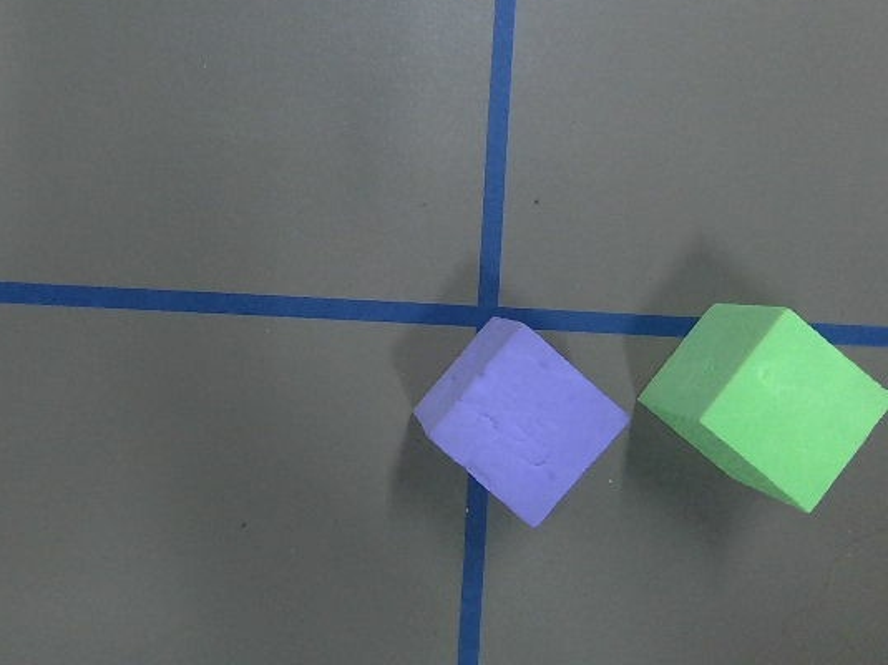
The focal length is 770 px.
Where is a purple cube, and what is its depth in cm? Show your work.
Position in the image: (510, 412)
Opposite edges: (469, 474), (566, 362)
Apparent size = sqrt((566 - 469)^2 + (474 - 362)^2) = 148 px
Physical size ≈ 5.9 cm
Distance from the camera = focal length * physical size / apparent size = 770 * 5.9 / 148 = 30.7 cm
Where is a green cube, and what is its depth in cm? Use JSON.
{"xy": [757, 390], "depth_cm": 31.0}
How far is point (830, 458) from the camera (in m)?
0.311
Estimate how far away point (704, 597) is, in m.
0.368
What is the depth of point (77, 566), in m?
0.358
